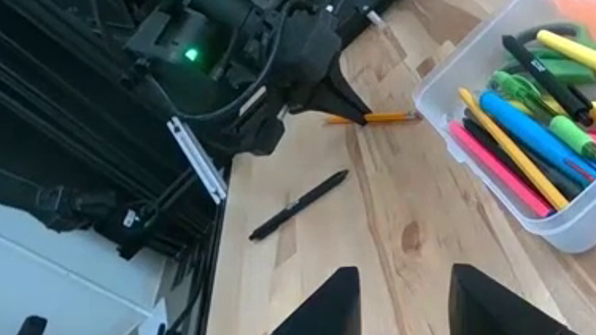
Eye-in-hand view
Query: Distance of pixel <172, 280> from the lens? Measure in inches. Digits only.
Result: 140.3
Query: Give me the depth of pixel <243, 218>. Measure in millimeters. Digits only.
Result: 640
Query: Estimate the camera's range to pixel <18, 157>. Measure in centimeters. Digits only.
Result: 315.5
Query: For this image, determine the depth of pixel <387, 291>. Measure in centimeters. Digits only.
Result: 35.1
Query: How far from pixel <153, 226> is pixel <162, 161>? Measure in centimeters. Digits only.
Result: 234.6
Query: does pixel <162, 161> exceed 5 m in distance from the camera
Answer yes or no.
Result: no
